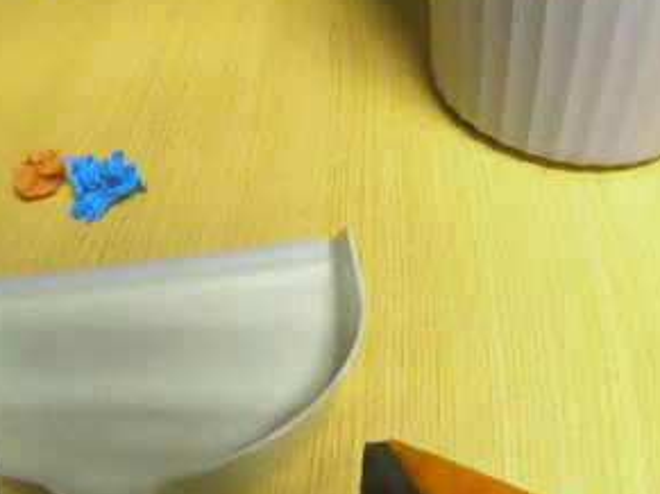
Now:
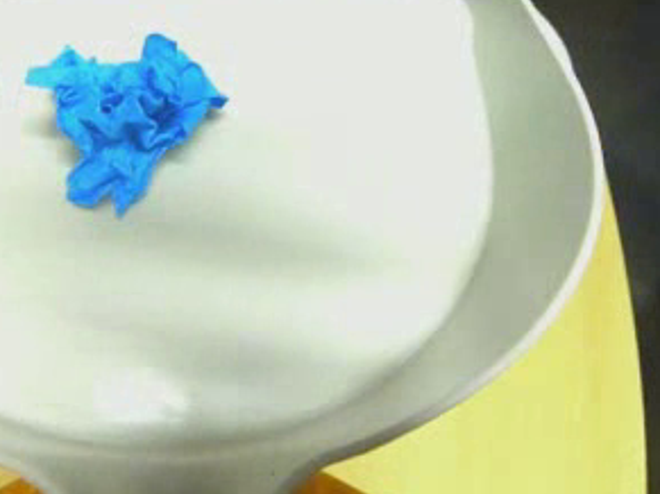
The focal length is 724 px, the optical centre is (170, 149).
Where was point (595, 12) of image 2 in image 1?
out of view
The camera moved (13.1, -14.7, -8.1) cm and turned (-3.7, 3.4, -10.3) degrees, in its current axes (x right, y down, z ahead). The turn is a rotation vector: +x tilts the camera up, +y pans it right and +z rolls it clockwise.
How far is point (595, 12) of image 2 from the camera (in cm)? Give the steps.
In image 1: out of view, so can't triangulate
Depth by eye ≈ 45.8 cm
